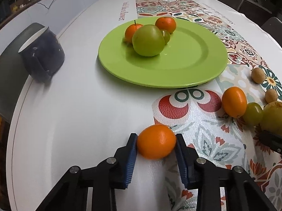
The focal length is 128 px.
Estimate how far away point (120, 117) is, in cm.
14.1
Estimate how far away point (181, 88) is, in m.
0.162
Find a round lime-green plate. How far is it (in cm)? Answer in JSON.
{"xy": [199, 61], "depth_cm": 17.9}
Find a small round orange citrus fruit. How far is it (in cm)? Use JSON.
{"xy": [156, 141], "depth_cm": 10.0}
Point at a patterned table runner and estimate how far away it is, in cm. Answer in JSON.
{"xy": [201, 142], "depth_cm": 12.6}
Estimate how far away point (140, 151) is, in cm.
10.5
